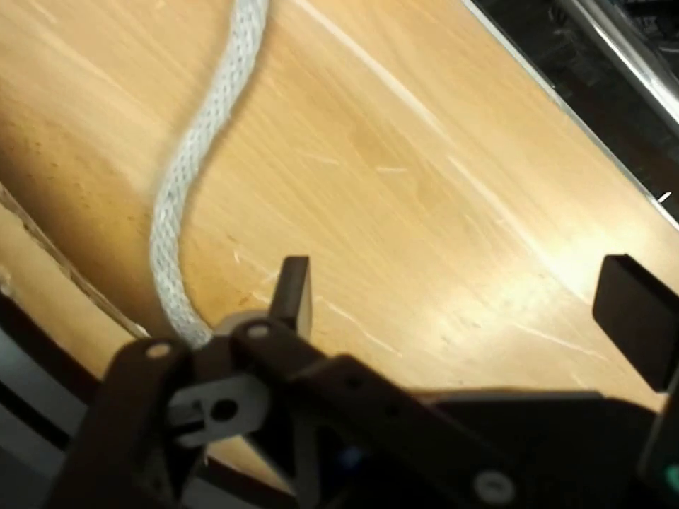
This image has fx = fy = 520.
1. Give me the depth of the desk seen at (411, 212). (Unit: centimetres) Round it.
32 centimetres
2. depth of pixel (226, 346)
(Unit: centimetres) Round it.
12 centimetres
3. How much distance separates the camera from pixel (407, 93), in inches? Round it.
12 inches
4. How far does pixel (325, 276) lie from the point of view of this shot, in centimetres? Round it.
35 centimetres
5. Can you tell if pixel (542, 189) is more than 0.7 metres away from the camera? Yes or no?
No
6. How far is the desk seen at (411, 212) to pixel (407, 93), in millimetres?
73 millimetres
